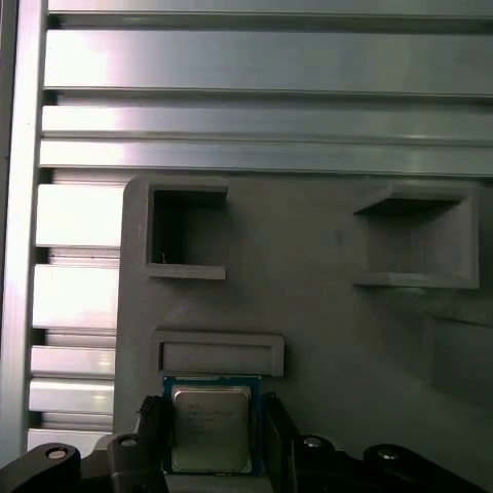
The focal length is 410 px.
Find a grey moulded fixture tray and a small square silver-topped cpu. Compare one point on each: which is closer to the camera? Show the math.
Grey moulded fixture tray: pixel (422, 226), depth: about 17.6 cm
Small square silver-topped cpu: pixel (213, 415), depth: about 14.5 cm
Compare the depths: 14.5 < 17.6
Closer: small square silver-topped cpu
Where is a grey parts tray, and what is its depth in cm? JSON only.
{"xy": [381, 356], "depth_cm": 18.6}
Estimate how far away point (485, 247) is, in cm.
18.8
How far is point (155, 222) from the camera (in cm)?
16.0
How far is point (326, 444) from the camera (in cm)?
11.0
